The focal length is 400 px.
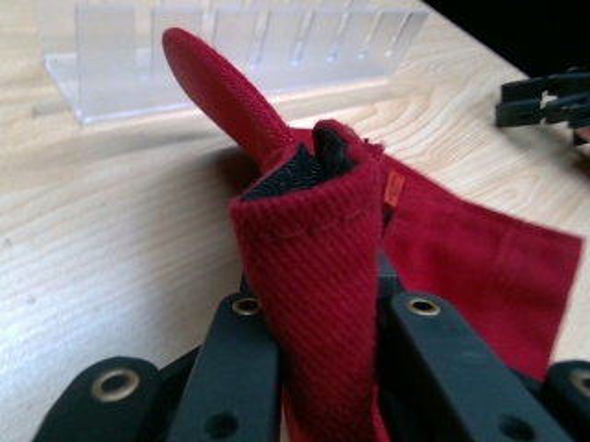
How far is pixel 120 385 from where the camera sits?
2.40 inches

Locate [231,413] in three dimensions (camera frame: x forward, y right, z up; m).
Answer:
(0.054, -0.009, -0.026)

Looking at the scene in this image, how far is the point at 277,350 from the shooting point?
0.226ft

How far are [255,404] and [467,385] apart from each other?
30mm

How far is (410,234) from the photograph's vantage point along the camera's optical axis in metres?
0.248

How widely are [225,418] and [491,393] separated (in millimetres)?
37

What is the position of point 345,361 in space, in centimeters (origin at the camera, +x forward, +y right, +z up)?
(7.1, 0.9, -2.5)

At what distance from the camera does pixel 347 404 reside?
0.074 m

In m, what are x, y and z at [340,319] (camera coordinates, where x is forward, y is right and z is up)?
(0.069, 0.008, -0.017)

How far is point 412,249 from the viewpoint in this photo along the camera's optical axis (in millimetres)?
241

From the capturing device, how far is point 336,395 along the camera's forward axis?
73mm

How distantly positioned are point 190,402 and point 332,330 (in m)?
0.026

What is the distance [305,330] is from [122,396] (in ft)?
0.099

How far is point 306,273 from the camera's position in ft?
0.214

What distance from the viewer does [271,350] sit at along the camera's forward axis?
0.221 feet

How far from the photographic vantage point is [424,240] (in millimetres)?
248
